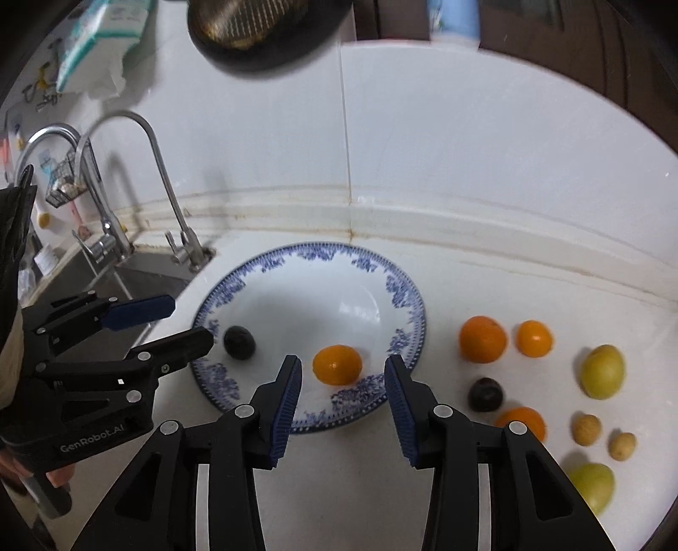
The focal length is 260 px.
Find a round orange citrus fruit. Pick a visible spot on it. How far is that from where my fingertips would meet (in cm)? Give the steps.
Where the fingertips would meet: at (344, 362), depth ≈ 12.9 cm
Round orange citrus fruit: at (338, 365), depth ≈ 17.2 cm
Ahead = object depth − fingertip depth = 17.2 − 12.9 = 4.3 cm
Right of the fingertips ≈ -0.4 cm
Down from the fingertips ≈ 1.4 cm
Total distance = √(ahead² + right² + down²) = √(4.3² + (-0.4)² + 1.4²) = 4.5 cm
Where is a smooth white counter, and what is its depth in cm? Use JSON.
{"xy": [509, 263], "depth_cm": 27.3}
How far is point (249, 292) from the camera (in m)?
0.259
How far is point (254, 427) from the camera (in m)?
0.069
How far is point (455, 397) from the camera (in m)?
0.167
